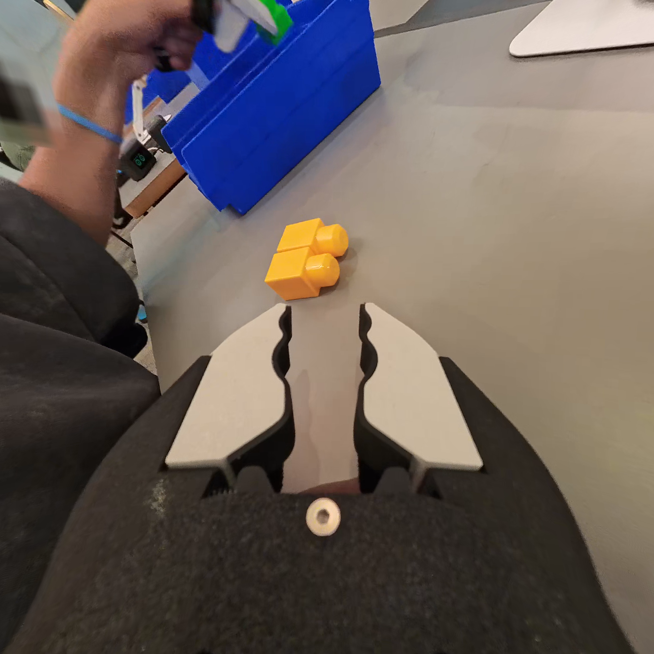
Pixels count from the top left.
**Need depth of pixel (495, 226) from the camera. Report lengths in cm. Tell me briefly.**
It's roughly 19.3 cm from the lens.

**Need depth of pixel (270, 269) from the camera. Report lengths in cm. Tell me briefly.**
It's roughly 24.1 cm from the lens.

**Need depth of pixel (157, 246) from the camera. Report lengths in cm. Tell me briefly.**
It's roughly 49.5 cm from the lens.

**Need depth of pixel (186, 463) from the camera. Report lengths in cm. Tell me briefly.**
It's roughly 6.1 cm from the lens.

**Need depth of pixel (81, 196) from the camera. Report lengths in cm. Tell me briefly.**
It's roughly 33.7 cm from the lens.

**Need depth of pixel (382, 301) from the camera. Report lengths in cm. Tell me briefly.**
It's roughly 20.8 cm from the lens.

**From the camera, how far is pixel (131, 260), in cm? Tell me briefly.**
I'd estimate 275.0 cm.

